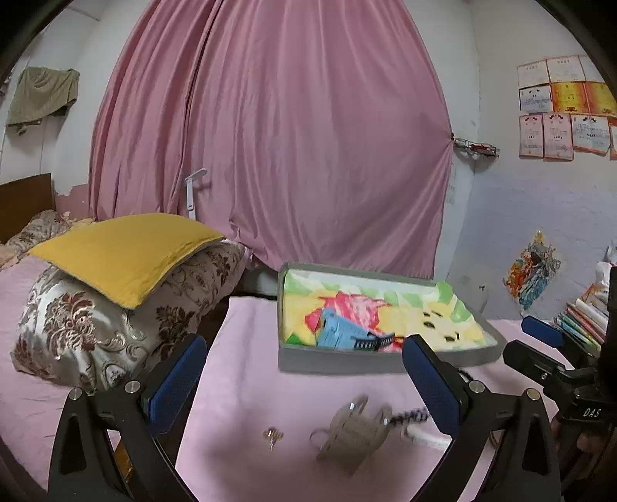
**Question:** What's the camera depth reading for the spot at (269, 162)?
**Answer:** It's roughly 122.0 cm from the lens.

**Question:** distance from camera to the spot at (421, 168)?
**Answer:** Somewhere near 120.5 cm.

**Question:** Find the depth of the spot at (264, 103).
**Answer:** Roughly 108.5 cm from the viewpoint.

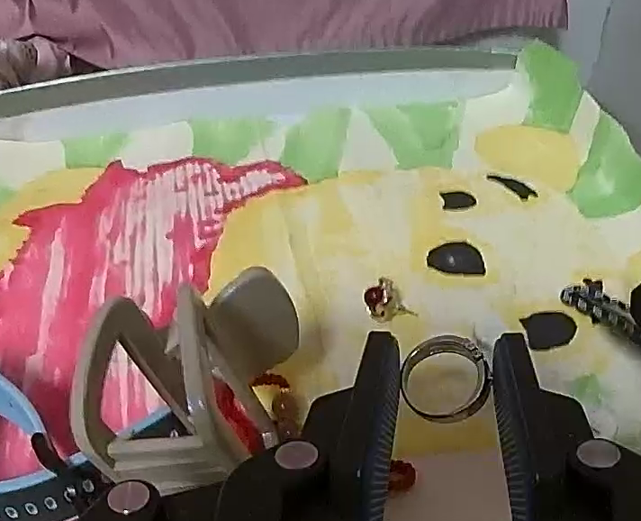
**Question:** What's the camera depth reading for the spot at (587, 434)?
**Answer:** It's roughly 8.1 cm from the lens.

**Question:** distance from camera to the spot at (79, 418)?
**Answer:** Somewhere near 9.7 cm.

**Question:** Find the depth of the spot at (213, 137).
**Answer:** Roughly 27.7 cm from the viewpoint.

